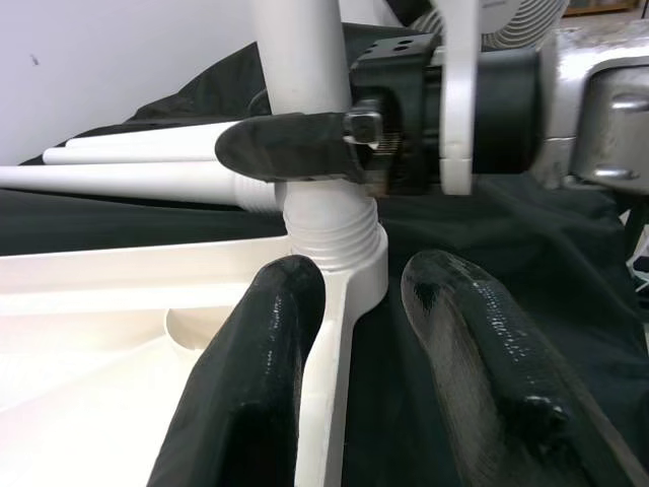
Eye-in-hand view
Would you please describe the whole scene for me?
A robot gripper with dark, glossy fingers is working close to an upright white tube at the corner of a white plastic piece. More white tubes lie on black fabric to the left, and a second robotic hand or gripper with black and metallic parts reaches in from the right. A pale wall is visible at the upper left.
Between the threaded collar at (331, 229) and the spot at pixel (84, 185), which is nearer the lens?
Looking at the spot at pixel (84, 185) and the threaded collar at (331, 229), what sits nearer the lens is the threaded collar at (331, 229).
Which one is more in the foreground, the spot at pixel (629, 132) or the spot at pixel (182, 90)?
Out of the spot at pixel (629, 132) and the spot at pixel (182, 90), closest to the camera is the spot at pixel (629, 132).
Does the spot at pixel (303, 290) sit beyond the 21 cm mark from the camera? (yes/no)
No.
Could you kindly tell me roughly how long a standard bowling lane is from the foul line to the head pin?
It is 60 feet, or about 18.3 metres, from the foul line to the head pin.
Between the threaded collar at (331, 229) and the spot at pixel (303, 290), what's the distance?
The straight-line distance between the threaded collar at (331, 229) and the spot at pixel (303, 290) is 11.7 cm.
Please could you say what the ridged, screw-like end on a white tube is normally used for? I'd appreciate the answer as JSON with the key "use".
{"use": "joining the tube securely to another part"}
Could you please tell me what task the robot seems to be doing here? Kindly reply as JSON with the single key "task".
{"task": "attaching or removing a white tube at the corner of a white plastic frame"}
